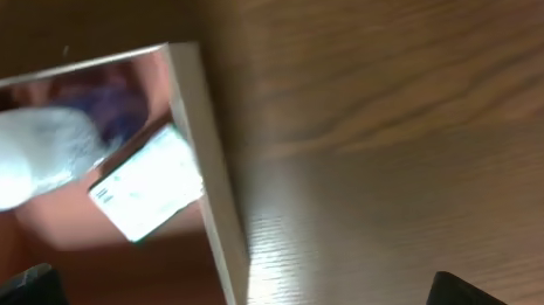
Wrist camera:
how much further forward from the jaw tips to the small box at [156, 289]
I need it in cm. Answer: 18.0 cm
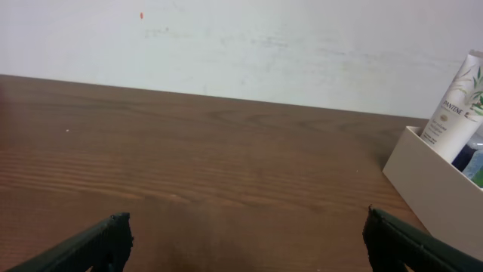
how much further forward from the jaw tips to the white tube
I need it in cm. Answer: 21.8 cm
